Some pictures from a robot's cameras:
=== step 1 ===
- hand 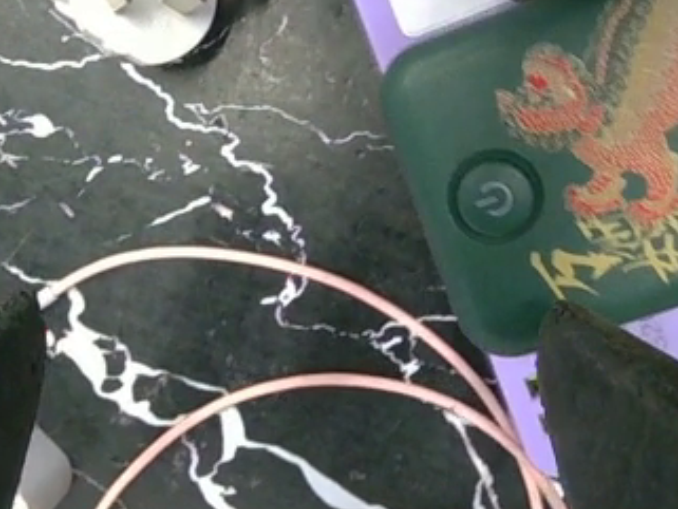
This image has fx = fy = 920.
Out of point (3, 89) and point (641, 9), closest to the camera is point (641, 9).
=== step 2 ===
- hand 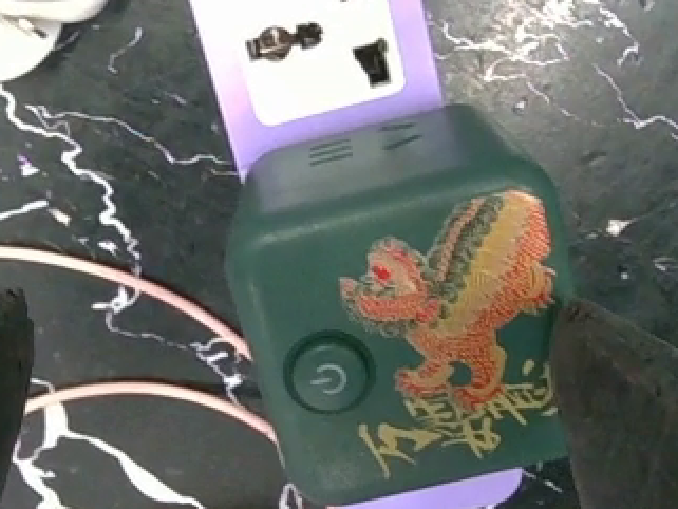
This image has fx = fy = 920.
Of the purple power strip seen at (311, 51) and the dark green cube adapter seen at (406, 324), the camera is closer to the dark green cube adapter.
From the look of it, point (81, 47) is 8.8 inches from the camera.
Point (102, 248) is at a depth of 9.5 inches.
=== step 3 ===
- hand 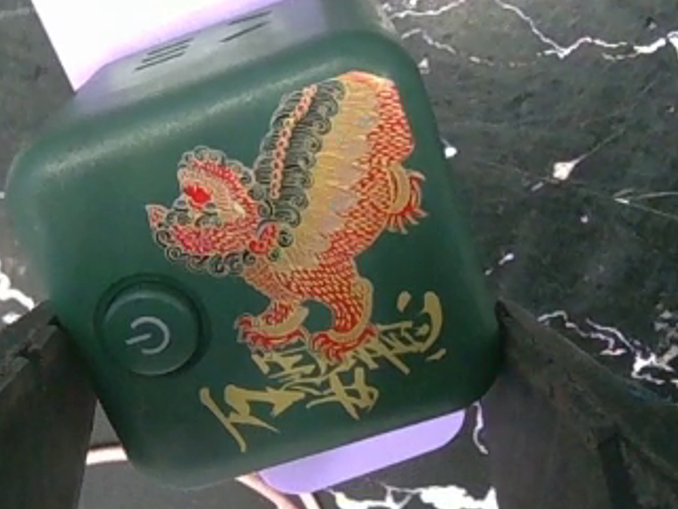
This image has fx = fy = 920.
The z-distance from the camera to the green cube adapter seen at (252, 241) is 4.6 inches.
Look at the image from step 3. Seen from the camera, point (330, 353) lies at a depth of 4.9 inches.
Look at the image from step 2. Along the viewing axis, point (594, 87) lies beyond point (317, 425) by 2.9 inches.
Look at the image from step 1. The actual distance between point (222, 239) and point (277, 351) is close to 1.3 inches.
